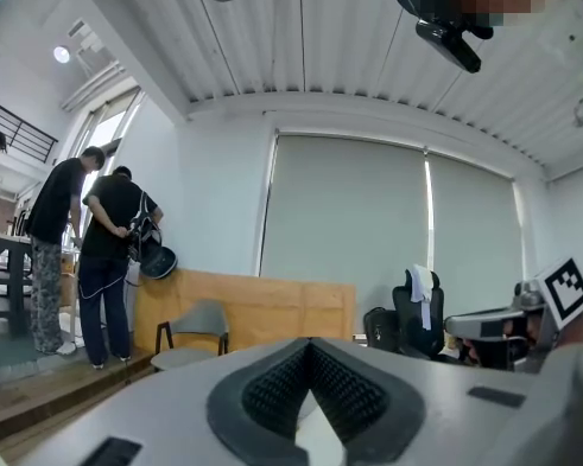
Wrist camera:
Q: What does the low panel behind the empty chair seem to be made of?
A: Wood
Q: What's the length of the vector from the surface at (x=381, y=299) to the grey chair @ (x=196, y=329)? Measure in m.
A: 1.63 meters
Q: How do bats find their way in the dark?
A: Many bats use echolocation, making high-pitched sounds and listening for the echoes.
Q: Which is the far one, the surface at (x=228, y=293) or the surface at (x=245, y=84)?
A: Farther: the surface at (x=245, y=84)
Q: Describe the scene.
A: A wide-angle view looks across a pale tabletop in a high-ceilinged room, with dark gripper jaws in the foreground. Two people in dark shirts stand with their backs mostly turned on the left, near a window. Chairs, a low wooden panel and large covered windows are further back.
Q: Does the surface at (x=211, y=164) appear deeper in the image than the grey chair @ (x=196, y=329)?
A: Yes.
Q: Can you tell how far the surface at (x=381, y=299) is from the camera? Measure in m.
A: Roughly 1.49 meters from the viewpoint.
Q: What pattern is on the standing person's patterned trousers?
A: Camouflage-like mottling
